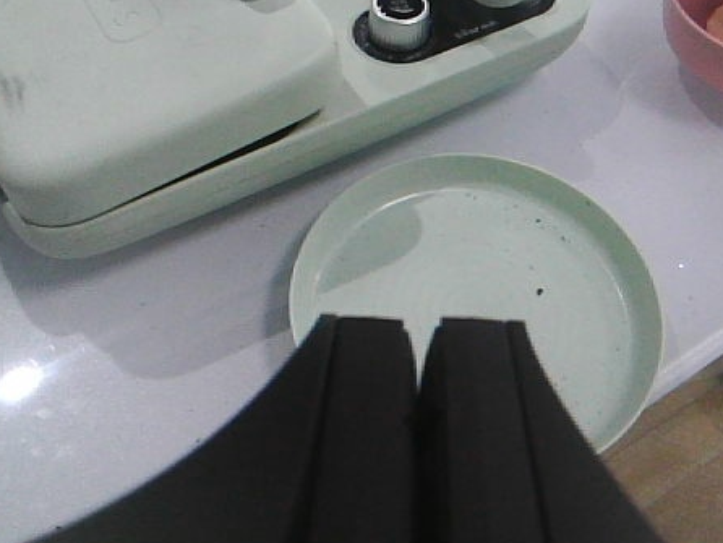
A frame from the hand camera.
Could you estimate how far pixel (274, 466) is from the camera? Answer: 80 mm.
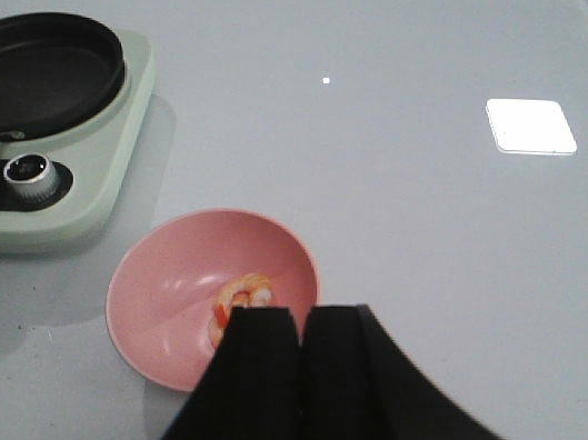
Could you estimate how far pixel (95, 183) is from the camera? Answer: 406 mm.
